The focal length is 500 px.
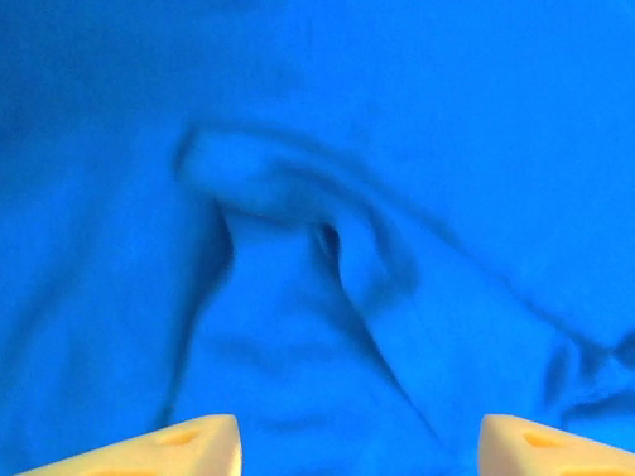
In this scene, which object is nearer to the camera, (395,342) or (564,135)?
(395,342)

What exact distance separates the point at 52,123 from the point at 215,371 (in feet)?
0.304

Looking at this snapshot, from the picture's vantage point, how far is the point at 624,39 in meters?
0.235

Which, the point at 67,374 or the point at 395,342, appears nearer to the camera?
the point at 67,374

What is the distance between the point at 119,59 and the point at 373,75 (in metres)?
0.088

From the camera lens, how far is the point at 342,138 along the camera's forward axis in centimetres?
18.6

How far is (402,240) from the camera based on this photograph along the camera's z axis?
0.633 feet

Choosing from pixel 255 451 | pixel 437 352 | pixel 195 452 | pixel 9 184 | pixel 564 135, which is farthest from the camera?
pixel 564 135

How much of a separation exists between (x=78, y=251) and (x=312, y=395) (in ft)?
0.305

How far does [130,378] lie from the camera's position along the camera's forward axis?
162mm

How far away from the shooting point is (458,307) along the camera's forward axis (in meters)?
0.201

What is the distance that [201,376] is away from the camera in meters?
0.167

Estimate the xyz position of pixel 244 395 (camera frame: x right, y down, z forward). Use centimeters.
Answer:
(-2.5, 5.5, 17.3)

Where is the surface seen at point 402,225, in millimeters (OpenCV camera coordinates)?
(33, -5, 193)

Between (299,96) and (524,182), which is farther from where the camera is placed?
(524,182)

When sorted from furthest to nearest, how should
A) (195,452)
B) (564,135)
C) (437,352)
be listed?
(564,135), (437,352), (195,452)

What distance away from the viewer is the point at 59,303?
15.5 cm

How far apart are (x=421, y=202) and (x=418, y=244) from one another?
1.7cm

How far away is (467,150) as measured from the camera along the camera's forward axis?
0.205 meters

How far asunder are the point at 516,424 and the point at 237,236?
0.114m

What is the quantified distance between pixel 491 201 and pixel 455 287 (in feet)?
0.136

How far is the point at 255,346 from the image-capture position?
0.569ft

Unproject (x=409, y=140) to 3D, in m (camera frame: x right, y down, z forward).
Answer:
(0.037, -0.038, 0.196)
